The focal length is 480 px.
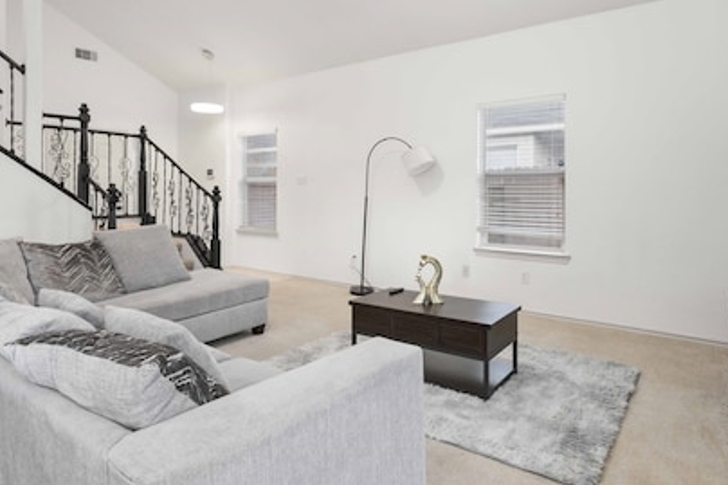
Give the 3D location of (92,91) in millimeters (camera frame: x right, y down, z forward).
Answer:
(-3900, -2240, 7128)

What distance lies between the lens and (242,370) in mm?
2115

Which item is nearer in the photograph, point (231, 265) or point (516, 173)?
point (516, 173)

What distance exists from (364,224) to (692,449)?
13.0 feet

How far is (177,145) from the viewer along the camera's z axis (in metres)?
8.14

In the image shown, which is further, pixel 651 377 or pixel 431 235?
pixel 431 235

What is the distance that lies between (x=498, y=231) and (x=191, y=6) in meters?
4.40

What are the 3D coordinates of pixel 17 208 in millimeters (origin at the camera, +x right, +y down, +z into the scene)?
(-2999, -331, 4444)

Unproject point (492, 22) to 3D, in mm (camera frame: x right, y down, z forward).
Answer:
(1268, -2152, 4380)

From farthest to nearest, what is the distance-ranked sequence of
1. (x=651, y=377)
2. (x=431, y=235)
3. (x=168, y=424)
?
(x=431, y=235) → (x=651, y=377) → (x=168, y=424)

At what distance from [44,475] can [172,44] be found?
648cm

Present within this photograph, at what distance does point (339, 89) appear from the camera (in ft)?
19.5

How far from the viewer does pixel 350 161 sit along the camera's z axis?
19.5 feet

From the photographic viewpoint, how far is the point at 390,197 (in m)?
5.58

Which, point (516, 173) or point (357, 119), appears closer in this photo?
point (516, 173)

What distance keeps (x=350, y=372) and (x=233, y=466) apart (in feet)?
1.40

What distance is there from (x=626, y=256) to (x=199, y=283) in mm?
3564

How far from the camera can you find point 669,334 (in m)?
3.82

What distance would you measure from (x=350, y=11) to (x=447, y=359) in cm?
359

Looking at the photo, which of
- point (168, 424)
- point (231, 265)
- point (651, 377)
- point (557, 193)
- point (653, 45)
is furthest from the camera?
point (231, 265)

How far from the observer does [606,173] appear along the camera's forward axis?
13.1 feet

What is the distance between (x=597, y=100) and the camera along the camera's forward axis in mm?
3974

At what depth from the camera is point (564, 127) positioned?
4.20 m
